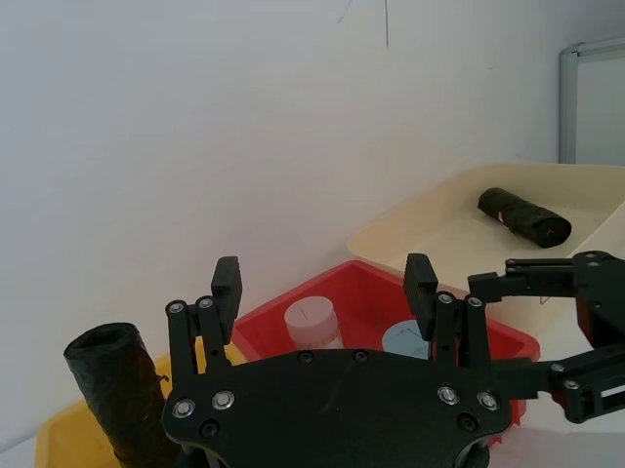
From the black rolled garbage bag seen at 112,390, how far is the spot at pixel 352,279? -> 29.6 cm
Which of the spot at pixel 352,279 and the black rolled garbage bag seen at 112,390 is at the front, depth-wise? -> The black rolled garbage bag seen at 112,390
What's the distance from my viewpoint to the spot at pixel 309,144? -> 49.2 cm
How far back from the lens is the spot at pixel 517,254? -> 53.9 cm
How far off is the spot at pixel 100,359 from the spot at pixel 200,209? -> 22.5 cm
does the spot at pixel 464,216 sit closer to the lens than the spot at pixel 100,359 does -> No
